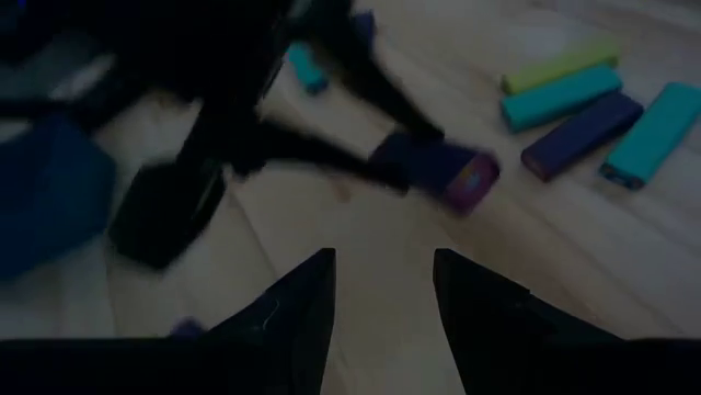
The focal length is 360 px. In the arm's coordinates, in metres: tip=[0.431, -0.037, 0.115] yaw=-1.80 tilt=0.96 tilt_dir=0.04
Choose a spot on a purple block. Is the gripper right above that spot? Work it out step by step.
Purple block: pixel (437, 165)
Spot straight below the gripper: (446, 335)
Gap right in the picture ≈ 0.018 m (measured parallel to the ground, though from here the point appears left of the landing spot)
Gap up in the picture ≈ 0.043 m
Picture right, in the arm's axes = (cos(yaw), sin(yaw)) = (cos(-1.80), sin(-1.80)) = (-0.227, -0.974)
Picture up, in the arm's axes = (-sin(yaw), cos(yaw)) = (0.974, -0.227)
Move = gap right * picture right + gap up * picture up = 0.018 * (-0.227, -0.974) + 0.043 * (0.974, -0.227) = (0.038, -0.027) m
Goal = tip + move = (0.431, -0.037) + (0.038, -0.027) = (0.469, -0.064) m
Length of the move = sqrt(0.038^2 + (-0.027)^2) = 0.047 m
Lined up (within 0.02 m)? 0.047 >= 0.02, so no
